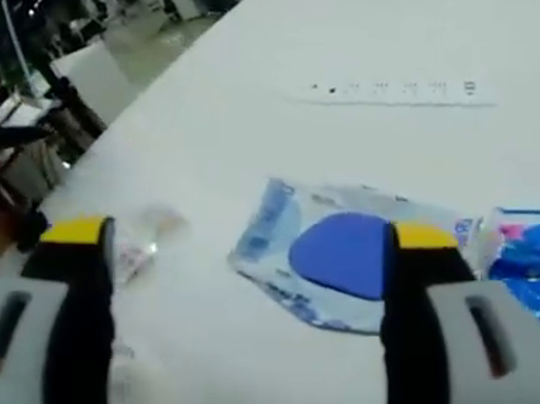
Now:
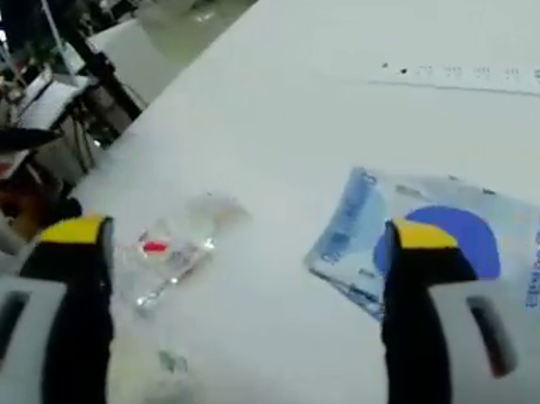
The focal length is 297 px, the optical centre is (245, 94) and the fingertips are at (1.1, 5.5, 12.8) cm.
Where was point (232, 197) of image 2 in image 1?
[173, 207]
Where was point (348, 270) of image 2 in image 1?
[267, 270]
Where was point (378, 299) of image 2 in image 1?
[291, 295]
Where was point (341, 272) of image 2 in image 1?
[261, 272]
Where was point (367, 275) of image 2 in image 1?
[282, 274]
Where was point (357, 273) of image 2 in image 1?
[274, 273]
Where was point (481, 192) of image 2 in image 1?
[394, 199]
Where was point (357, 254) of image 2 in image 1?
[274, 255]
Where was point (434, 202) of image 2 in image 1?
[345, 209]
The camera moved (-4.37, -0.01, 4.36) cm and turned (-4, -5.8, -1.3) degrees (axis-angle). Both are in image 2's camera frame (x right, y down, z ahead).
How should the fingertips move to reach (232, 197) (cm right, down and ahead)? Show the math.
Same point in image 1: (173, 207)
Lens distortion: too large to triangulate
Depth ≈ 34.0 cm
Right of the camera ≈ -1.6 cm
Down from the camera ≈ 12.4 cm
From the fingertips = (right, down, depth) - fingertips = (-1.6, 12.4, 34.0) - (1.1, 5.5, 12.8) = (-2.7, 6.9, 21.2) cm
Between the fingers? no
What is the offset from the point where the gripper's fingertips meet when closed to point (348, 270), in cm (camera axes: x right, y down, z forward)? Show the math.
Same point in image 1: (267, 270)
Lens distortion: too large to triangulate
Depth ≈ 20.1 cm
Right of the camera ≈ 8.5 cm
Down from the camera ≈ 14.5 cm
From the fingertips = (right, down, depth) - fingertips = (8.5, 14.5, 20.1) - (1.1, 5.5, 12.8) = (7.4, 9.0, 7.3) cm
Between the fingers? no
